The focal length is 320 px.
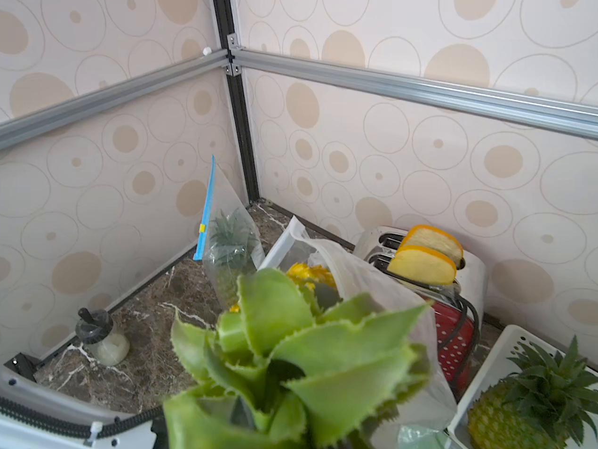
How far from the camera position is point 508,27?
18.90 inches

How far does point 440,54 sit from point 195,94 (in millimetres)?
570

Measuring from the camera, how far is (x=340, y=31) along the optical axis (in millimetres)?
638

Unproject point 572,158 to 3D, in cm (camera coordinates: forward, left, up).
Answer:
(51.4, -42.3, 9.5)

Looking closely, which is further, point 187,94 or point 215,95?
point 215,95

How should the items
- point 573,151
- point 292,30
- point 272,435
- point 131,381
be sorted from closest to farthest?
point 272,435
point 573,151
point 131,381
point 292,30

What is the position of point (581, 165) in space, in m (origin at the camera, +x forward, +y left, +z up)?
(0.511, -0.435, 0.084)

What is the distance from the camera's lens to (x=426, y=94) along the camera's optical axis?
22.41 inches

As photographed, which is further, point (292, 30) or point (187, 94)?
point (187, 94)

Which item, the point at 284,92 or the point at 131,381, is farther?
the point at 284,92

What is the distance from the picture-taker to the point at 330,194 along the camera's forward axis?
891 millimetres

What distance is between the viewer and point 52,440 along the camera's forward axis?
252 mm

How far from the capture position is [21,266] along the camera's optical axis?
2.060 feet

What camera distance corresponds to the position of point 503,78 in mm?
514

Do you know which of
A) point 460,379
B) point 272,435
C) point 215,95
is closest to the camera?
point 272,435

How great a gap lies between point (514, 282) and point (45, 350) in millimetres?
1074

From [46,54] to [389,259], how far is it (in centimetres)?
70.6

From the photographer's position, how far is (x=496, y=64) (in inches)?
20.09

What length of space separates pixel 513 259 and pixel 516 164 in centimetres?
19.3

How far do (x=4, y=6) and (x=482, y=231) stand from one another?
923 mm

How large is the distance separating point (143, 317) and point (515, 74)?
2.809 ft

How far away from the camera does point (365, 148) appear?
2.448 feet

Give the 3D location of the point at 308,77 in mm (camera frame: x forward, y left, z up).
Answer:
(716, -19, 306)
